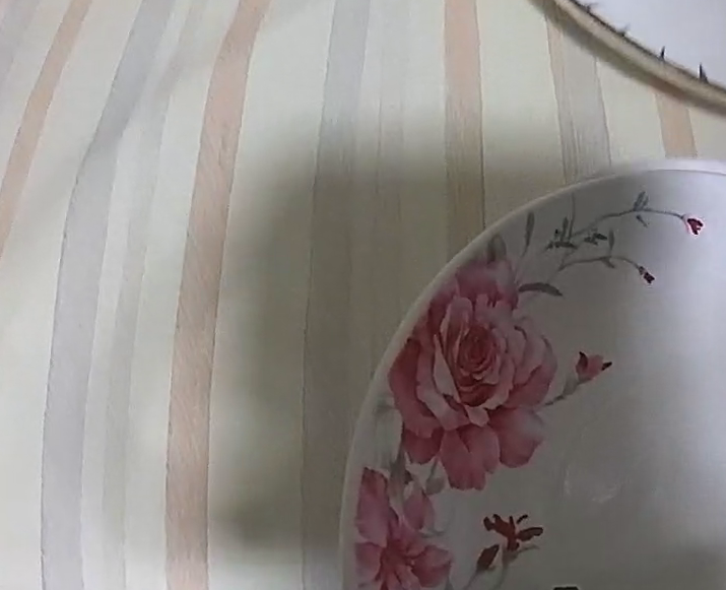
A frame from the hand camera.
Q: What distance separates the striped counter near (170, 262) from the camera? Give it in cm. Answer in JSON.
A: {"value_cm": 19.4}
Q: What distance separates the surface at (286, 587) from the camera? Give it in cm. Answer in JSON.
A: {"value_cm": 15.8}
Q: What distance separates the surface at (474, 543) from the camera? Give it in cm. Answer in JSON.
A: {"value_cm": 12.1}
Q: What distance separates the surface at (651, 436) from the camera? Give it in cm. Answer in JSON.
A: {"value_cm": 13.4}
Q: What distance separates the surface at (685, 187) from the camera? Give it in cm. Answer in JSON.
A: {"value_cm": 13.7}
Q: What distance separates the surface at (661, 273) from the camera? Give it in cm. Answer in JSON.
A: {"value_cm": 13.8}
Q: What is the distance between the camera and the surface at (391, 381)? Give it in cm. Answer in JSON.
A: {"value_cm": 12.5}
